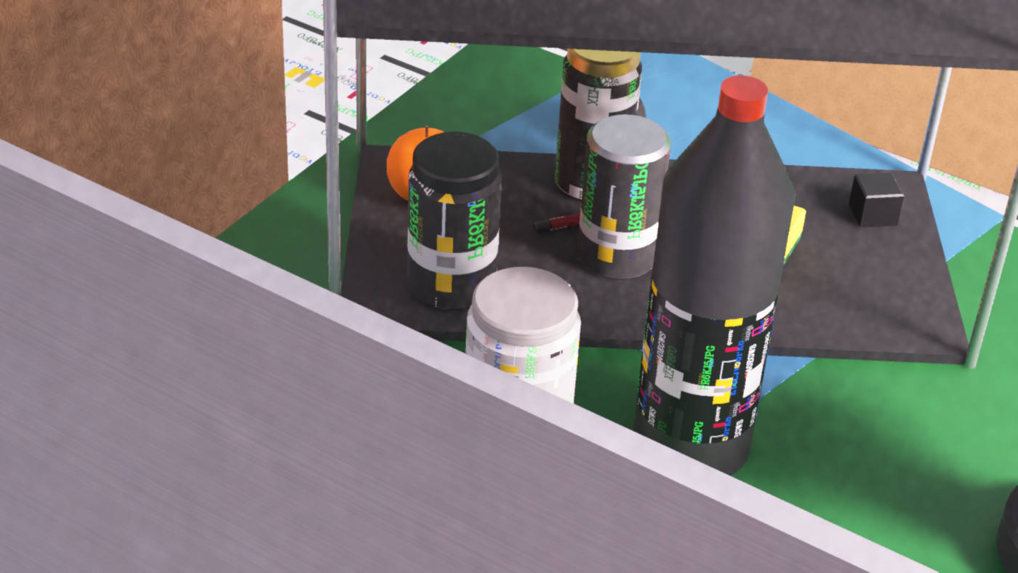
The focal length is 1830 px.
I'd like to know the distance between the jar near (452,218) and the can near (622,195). Straight-line distance, the jar near (452,218) to the can near (622,195): 0.14 m.
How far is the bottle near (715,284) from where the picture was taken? The depth of the bottle near (715,284) is 1.21 m.
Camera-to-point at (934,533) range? The point at (934,533) lies at roughly 1.30 m from the camera.
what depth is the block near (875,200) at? The block near (875,200) appears at a camera distance of 1.54 m.
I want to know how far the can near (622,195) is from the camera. The camera sees the can near (622,195) at a depth of 1.43 m.
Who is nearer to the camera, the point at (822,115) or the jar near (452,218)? Between the point at (822,115) and the jar near (452,218), the lens is nearest to the jar near (452,218).
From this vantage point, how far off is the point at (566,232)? The distance between the camera and the point at (566,232) comes out to 1.53 m.
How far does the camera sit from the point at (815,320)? From the viewpoint of this photo, the point at (815,320) is 1.46 m away.
